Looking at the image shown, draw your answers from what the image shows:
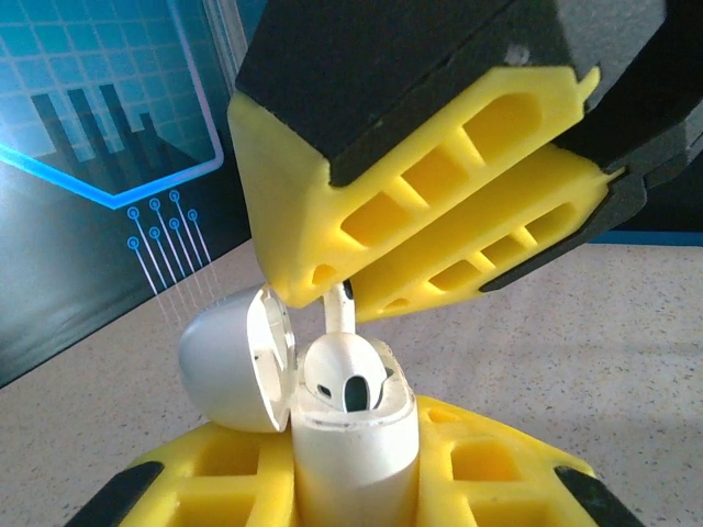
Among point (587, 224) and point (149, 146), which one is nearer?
point (587, 224)

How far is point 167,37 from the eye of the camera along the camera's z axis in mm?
639

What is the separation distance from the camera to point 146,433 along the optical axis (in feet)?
1.21

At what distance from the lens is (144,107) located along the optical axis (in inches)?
24.29

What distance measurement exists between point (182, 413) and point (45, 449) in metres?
0.12

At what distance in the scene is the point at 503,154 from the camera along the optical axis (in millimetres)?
64

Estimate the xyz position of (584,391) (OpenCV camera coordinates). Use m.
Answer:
(0.173, 0.095, 0.314)

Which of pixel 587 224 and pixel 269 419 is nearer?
pixel 269 419

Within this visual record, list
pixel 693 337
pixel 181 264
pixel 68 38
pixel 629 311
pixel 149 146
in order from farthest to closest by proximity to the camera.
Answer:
pixel 181 264 > pixel 149 146 > pixel 68 38 > pixel 629 311 > pixel 693 337

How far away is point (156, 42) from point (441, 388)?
0.62 metres

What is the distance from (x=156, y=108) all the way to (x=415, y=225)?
67.5 cm

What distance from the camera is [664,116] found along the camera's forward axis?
7.3 centimetres

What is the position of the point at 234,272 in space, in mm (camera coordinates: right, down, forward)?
(-182, 15, 664)

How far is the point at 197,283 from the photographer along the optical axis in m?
0.65

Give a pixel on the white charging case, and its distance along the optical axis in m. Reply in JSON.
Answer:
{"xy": [357, 445], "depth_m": 0.059}

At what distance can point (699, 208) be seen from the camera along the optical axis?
49.7cm

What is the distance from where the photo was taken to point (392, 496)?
2.40 inches

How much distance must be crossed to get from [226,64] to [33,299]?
46.7 cm
